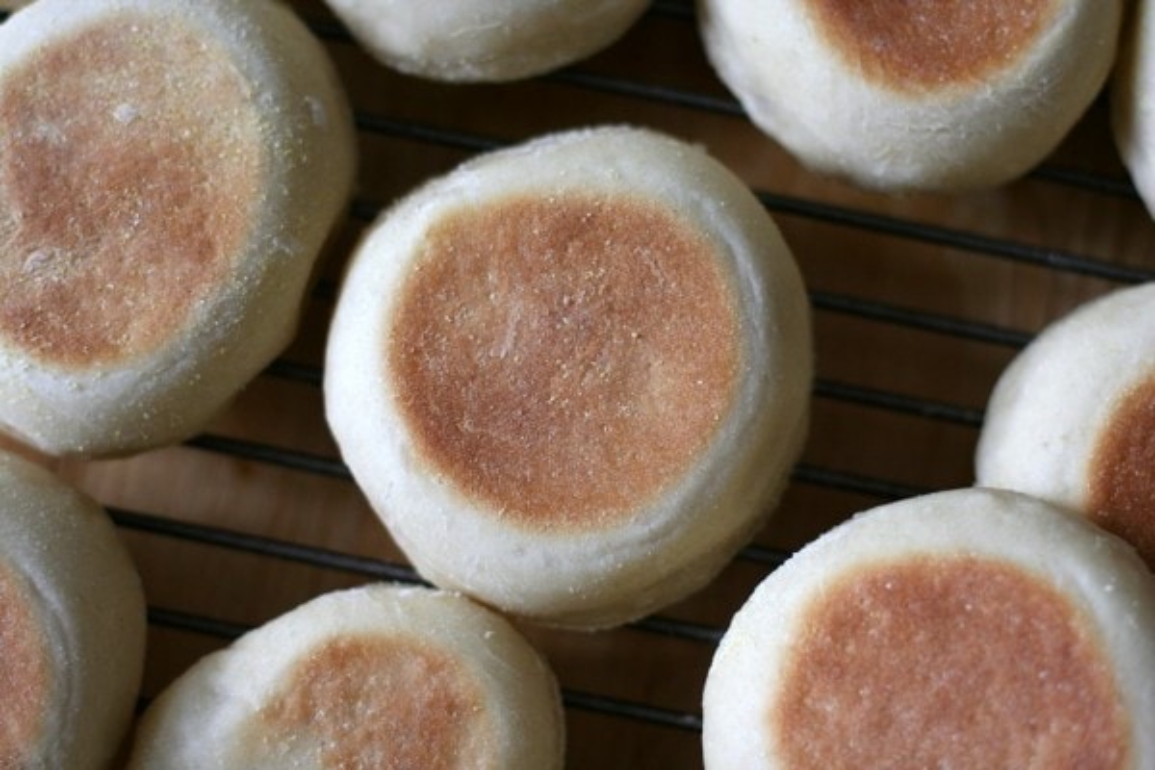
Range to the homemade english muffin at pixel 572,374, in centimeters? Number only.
40.1

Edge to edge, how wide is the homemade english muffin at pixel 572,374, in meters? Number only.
0.087

